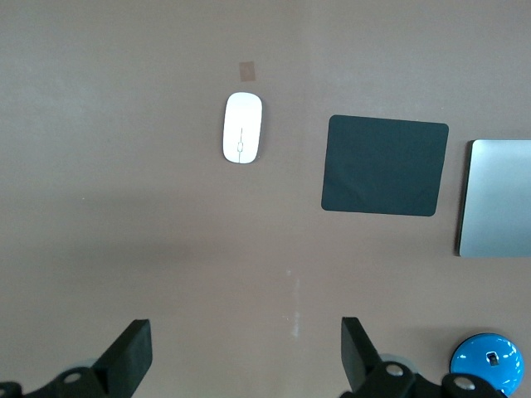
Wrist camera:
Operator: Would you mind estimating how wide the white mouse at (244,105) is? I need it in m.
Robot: 0.058 m
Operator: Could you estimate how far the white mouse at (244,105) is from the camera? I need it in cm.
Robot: 51.8 cm
